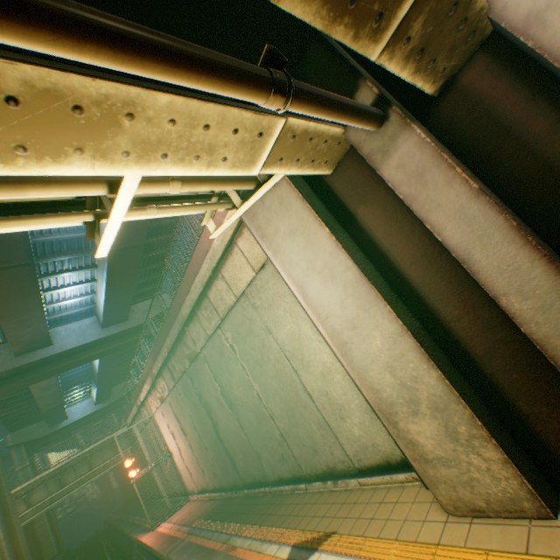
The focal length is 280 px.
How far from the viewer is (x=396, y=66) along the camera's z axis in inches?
87.2

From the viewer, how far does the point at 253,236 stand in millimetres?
5824

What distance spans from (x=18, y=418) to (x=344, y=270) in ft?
152

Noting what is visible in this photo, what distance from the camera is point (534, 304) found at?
8.36 ft

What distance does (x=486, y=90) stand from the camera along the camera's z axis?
8.81 feet

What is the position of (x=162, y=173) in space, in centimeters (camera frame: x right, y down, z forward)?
(-99, -89, 235)

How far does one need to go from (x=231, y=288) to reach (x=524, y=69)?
635cm

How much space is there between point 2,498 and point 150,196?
24.3 m

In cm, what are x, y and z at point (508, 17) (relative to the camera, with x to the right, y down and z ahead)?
(182, -209, 223)

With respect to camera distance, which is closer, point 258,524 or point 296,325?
point 296,325

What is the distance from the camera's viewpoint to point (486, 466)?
10.5 ft

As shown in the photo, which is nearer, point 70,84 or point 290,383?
point 70,84

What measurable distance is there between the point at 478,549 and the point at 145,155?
508cm

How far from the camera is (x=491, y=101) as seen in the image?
2680 millimetres

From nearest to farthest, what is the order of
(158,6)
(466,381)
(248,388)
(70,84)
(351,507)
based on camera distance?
(70,84) → (158,6) → (466,381) → (351,507) → (248,388)

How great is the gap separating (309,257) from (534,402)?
122 inches

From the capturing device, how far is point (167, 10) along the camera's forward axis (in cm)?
241

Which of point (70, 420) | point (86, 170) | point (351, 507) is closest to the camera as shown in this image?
point (86, 170)

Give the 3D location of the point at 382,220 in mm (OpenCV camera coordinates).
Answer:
(1358, -780, 3699)

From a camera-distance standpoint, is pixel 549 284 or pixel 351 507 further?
pixel 351 507

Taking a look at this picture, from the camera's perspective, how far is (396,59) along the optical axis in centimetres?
215

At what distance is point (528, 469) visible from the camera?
10.1 ft

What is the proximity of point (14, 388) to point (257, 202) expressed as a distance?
26.6 m
